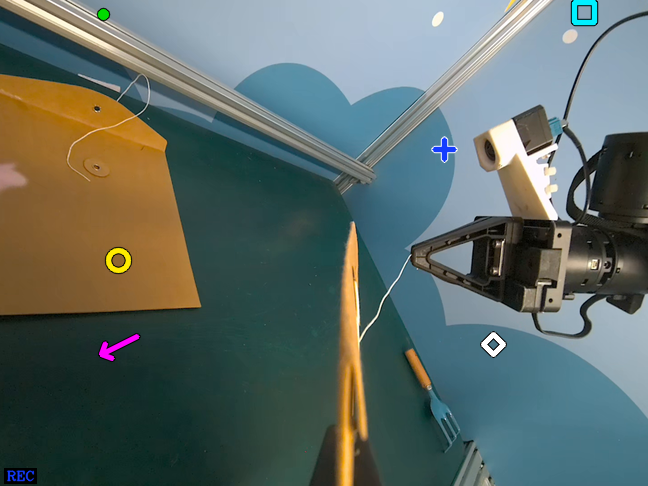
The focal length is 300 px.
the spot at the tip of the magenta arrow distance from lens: 10.8 in
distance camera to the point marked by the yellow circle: 12.8 in
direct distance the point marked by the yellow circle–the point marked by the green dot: 11.8 in
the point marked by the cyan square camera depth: 22.7 in
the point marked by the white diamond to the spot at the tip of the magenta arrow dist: 27.0 in
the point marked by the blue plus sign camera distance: 28.5 in
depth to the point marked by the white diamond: 25.0 in
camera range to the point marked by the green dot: 16.0 in
